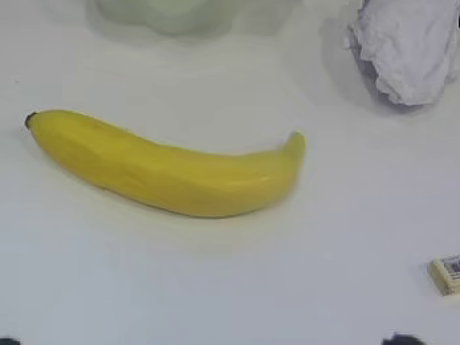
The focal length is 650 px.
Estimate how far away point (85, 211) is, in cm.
43.3
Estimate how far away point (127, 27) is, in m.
0.563
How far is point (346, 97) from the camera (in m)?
0.527
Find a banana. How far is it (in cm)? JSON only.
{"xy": [179, 179], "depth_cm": 41.2}
